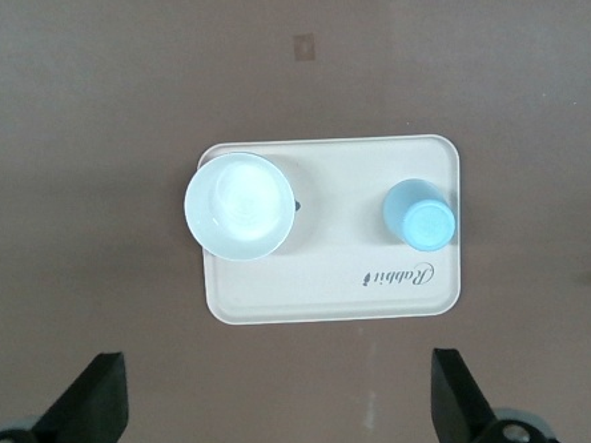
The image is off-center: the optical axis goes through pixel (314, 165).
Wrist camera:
Position of the light blue cup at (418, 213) w.r.t. the fingertips, camera axes x right, y down, z forward, in metres.
Answer: [0.115, -0.014, 0.355]
